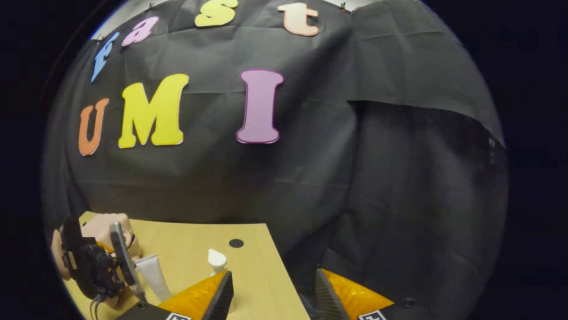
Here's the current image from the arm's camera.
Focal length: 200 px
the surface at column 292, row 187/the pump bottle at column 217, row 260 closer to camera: The pump bottle at column 217, row 260.
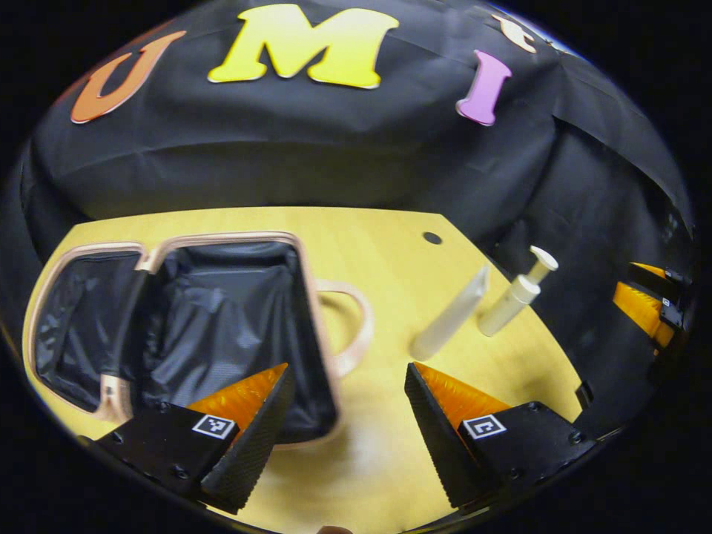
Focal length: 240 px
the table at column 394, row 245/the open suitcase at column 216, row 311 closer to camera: The open suitcase.
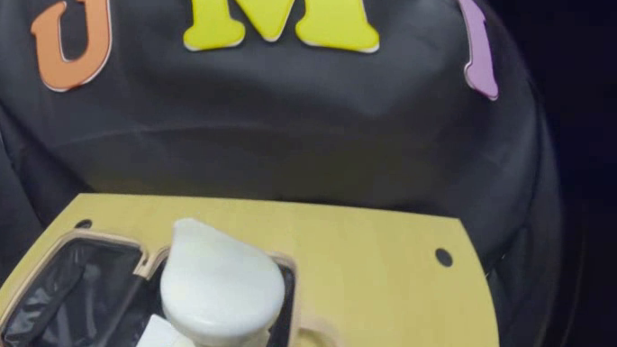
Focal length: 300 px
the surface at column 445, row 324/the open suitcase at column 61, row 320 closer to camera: The open suitcase at column 61, row 320.
